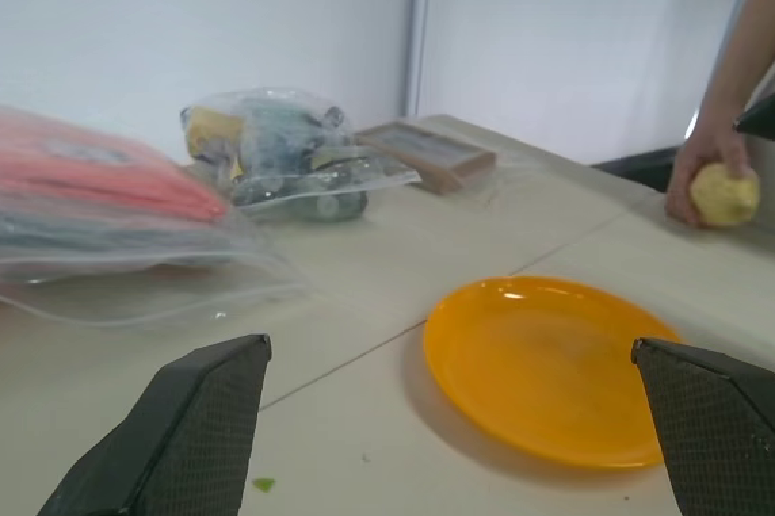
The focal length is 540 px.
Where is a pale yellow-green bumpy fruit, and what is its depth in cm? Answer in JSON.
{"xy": [724, 198], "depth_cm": 56.3}
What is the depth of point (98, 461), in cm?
6.2
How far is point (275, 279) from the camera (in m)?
0.439
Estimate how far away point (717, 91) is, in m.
0.608
